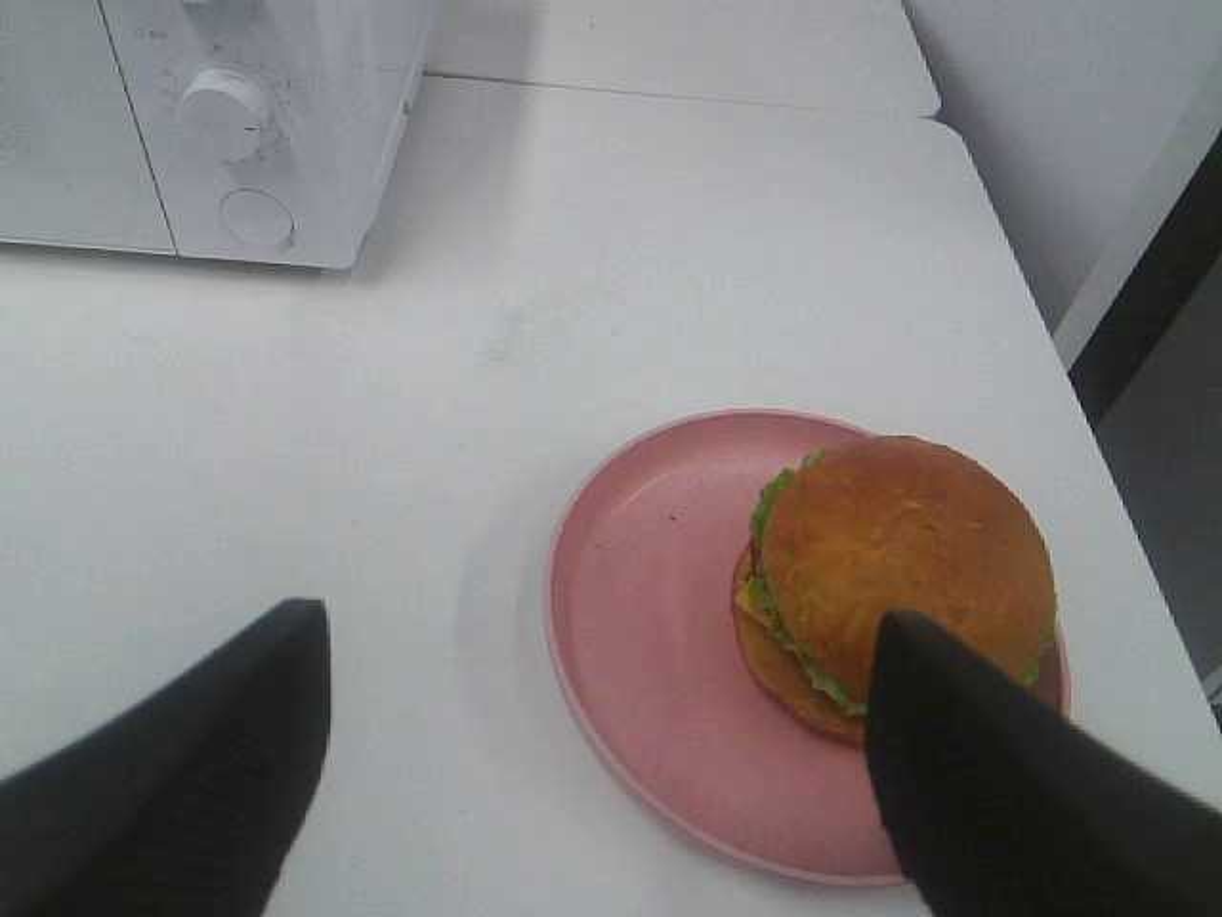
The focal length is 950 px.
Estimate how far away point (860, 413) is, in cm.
49.0
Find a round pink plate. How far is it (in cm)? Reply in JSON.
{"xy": [642, 612], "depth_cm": 39.2}
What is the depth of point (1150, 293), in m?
0.594
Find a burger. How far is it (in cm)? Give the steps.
Location: (896, 564)
Edges: (737, 631), (1037, 529)
Span in pixels = √((1037 - 737)² + (631 - 529)²) = 317 px
Physical span ≈ 11.2 cm
Distance = focal length · physical span / span in pixels = 950 · 11.2 / 317 = 33.6 cm
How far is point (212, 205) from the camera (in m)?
0.486
